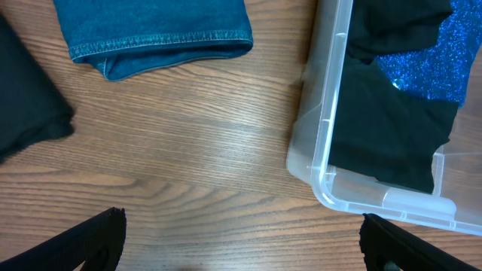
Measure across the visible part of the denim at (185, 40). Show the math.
Physical span ≈ 21.1 cm
Edges: (65, 40), (252, 40)
Span in pixels = 252 − 65 = 187 px
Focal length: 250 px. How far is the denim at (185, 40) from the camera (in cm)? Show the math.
Depth = focal length × physical span / span in pixels = 250 × 21.1 / 187 = 28.2 cm
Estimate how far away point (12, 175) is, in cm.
29.1
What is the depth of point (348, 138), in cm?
31.0
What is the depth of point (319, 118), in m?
0.218
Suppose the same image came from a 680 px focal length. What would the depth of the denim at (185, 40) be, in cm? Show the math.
Depth = focal length × physical span / span in pixels = 680 × 21.1 / 187 = 76.7 cm
